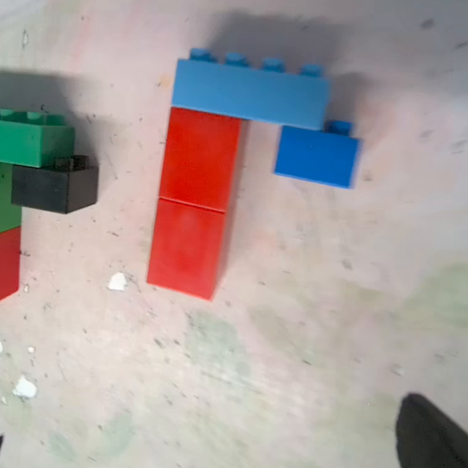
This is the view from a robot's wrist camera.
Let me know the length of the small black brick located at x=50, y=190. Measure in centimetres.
approximately 4.3 centimeters
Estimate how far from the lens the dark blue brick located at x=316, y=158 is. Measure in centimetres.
approximately 17.0 centimeters
